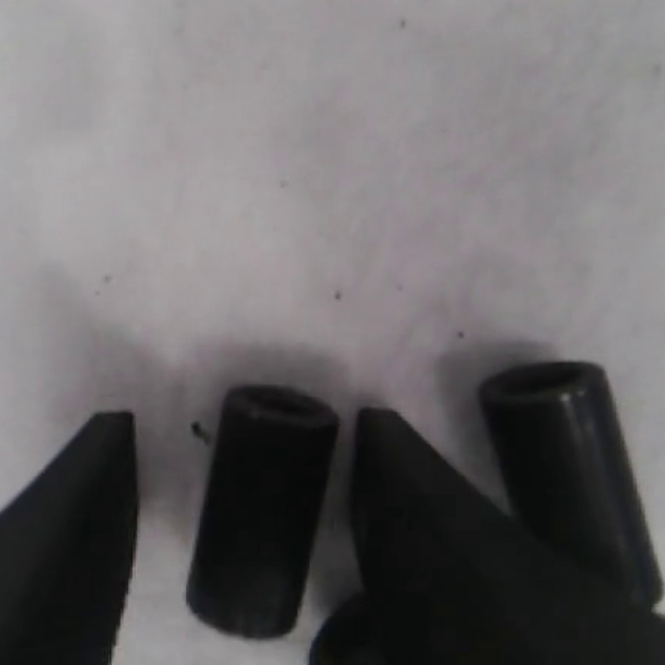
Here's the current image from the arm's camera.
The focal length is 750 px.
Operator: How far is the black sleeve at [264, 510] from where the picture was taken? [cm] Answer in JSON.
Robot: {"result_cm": 10.3}
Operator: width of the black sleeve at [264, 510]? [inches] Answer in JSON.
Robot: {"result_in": 0.7}
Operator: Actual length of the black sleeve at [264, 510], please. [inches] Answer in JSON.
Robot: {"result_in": 1.4}
